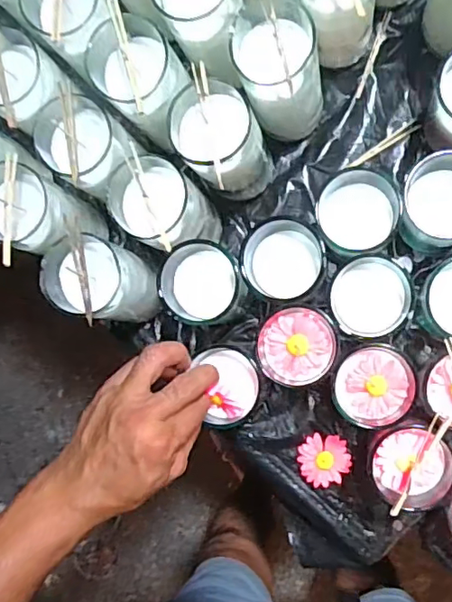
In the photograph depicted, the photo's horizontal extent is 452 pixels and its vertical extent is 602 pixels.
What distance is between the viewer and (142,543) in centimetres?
127.0

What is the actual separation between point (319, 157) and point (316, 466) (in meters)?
0.304

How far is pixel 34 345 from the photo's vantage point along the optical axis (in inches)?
52.72

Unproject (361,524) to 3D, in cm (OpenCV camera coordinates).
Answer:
(13.5, 22.4, 50.5)

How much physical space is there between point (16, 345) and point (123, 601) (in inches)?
26.34

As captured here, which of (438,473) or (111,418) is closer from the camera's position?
(111,418)

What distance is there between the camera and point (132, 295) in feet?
1.567

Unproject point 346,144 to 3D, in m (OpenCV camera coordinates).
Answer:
(0.122, -0.151, 0.533)

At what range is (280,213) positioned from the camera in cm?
54.0

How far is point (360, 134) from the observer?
0.530 m

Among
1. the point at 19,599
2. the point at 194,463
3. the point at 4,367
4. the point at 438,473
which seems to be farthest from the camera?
the point at 4,367

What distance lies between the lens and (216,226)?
54.0cm

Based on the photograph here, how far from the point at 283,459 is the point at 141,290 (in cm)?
21.8

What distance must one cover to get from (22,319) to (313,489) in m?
0.994

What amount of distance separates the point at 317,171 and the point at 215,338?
197mm

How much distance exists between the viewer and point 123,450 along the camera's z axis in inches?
14.48

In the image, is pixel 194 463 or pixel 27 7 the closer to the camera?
pixel 27 7

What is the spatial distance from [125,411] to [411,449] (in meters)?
0.237

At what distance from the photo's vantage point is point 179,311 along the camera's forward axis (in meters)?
0.482

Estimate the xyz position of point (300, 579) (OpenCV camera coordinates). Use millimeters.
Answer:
(178, 658, 1196)

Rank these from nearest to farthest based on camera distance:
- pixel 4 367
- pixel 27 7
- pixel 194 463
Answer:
pixel 27 7
pixel 194 463
pixel 4 367

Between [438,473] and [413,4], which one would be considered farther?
[413,4]

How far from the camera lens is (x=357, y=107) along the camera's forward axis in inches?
20.86
